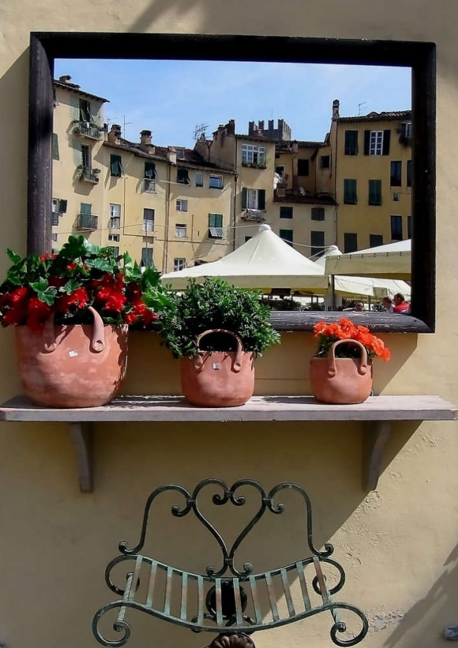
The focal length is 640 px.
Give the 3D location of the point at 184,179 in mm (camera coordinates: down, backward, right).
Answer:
(-594, -2626, -183)

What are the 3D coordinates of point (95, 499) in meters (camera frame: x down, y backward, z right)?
(0.69, -2.52, -0.52)

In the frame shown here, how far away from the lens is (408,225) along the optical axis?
8.40 feet

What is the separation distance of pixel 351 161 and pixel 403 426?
3.62ft

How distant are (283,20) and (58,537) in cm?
221

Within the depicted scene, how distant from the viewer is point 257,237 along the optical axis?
2593mm

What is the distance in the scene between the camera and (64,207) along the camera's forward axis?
8.19 feet

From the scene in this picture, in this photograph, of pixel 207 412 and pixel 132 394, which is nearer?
pixel 207 412

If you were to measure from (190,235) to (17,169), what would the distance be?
0.71 metres

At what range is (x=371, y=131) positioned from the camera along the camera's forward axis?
8.49 ft

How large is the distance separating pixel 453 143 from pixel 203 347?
51.8 inches

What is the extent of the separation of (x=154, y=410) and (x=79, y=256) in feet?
1.89

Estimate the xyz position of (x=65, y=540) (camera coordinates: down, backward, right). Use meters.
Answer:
(0.85, -2.51, -0.64)

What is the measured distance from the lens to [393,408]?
2.18m

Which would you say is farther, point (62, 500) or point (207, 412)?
point (62, 500)

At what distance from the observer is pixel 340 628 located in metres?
2.06

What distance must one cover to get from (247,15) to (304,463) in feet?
5.84

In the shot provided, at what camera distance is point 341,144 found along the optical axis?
2.60 m

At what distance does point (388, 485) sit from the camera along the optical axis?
255cm

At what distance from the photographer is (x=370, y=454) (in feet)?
8.08

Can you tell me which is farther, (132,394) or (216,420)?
(132,394)
